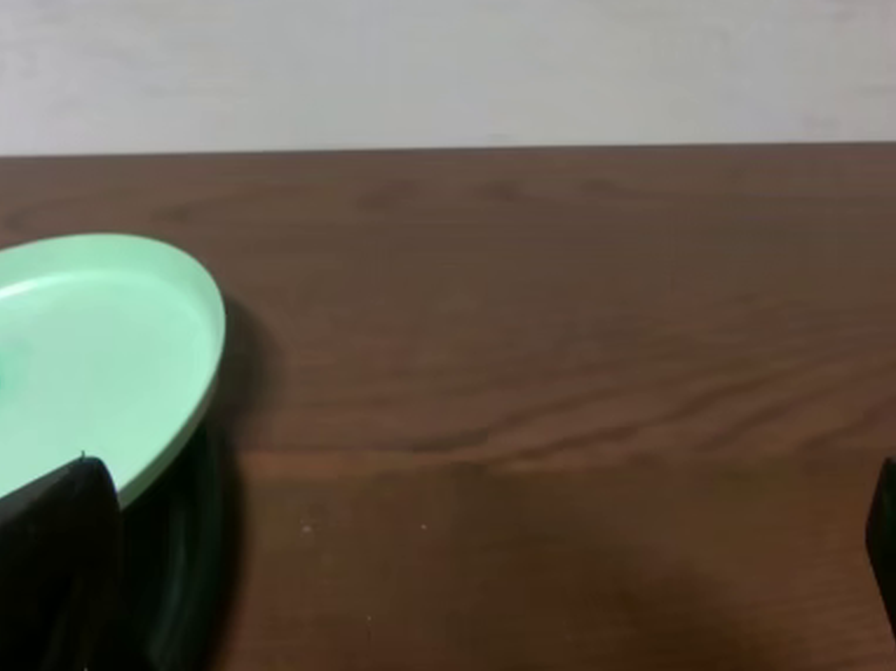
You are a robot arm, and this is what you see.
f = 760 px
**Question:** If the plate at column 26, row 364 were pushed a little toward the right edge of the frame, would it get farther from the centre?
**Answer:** no

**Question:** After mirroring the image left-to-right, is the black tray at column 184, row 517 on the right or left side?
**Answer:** right

